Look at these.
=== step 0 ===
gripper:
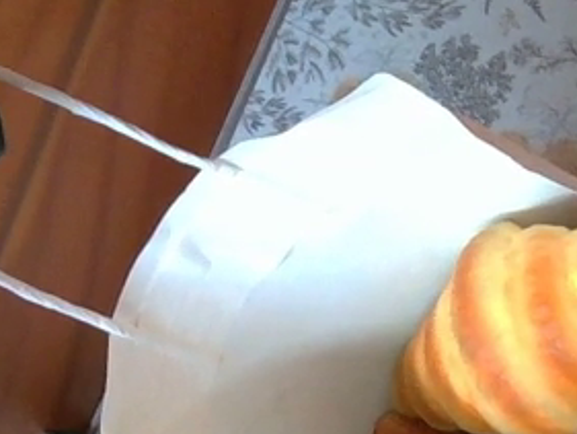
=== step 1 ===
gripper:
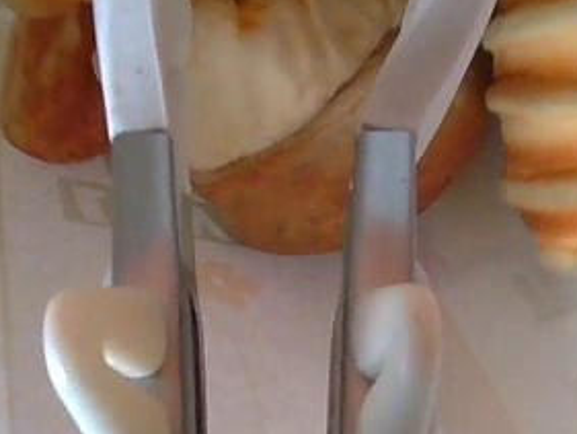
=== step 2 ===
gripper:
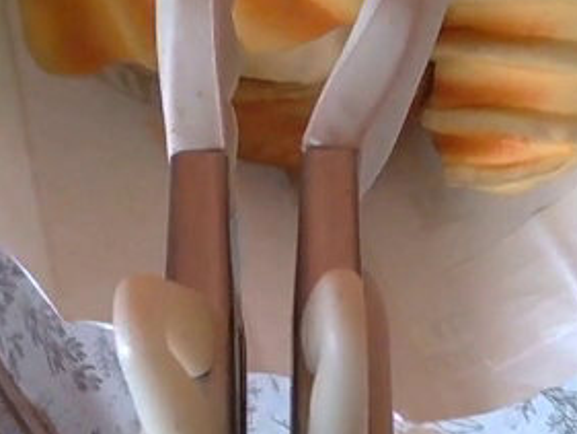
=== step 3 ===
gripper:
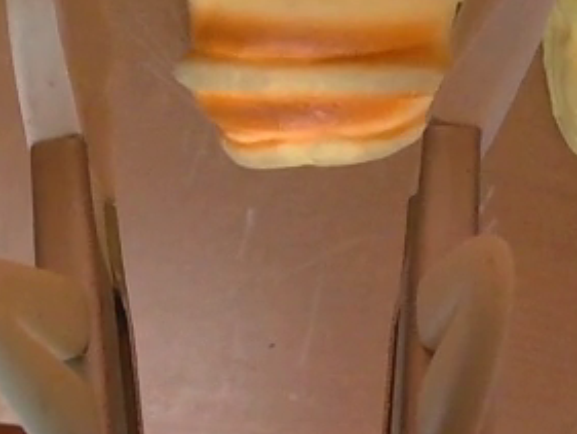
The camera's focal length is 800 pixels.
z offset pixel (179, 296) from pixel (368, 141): 0.042 m
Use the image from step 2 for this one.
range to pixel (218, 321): 0.082 m
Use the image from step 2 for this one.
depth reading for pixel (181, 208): 0.091 m
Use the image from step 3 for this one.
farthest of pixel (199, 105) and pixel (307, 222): pixel (307, 222)
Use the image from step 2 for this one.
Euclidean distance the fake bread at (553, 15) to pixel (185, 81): 0.139 m
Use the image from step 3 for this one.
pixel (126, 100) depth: 0.208 m
